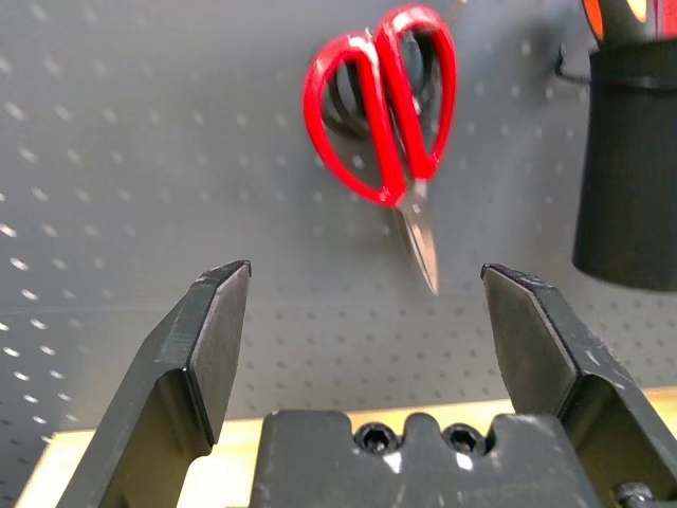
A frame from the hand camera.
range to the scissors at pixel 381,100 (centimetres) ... 20.4
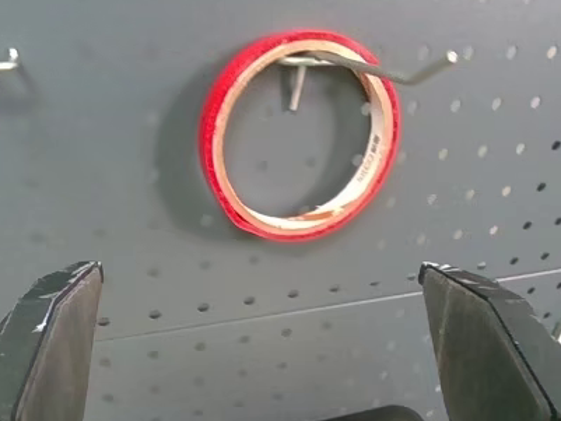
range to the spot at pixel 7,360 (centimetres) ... 7.9
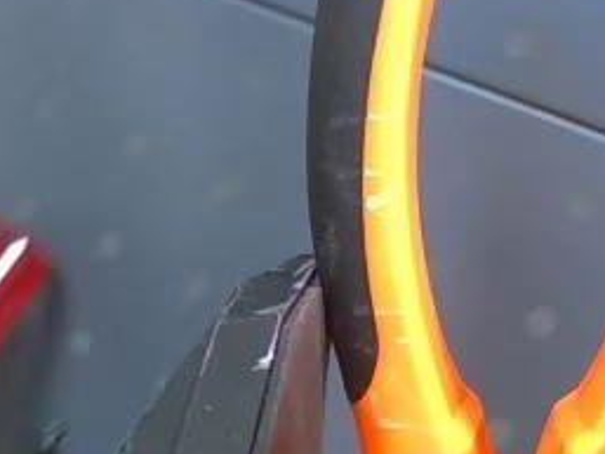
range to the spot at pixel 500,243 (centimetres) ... 18.3
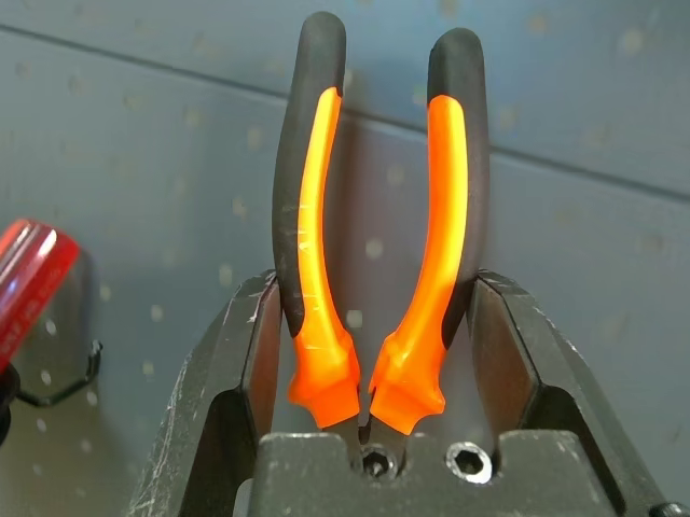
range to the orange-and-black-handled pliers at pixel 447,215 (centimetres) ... 12.1
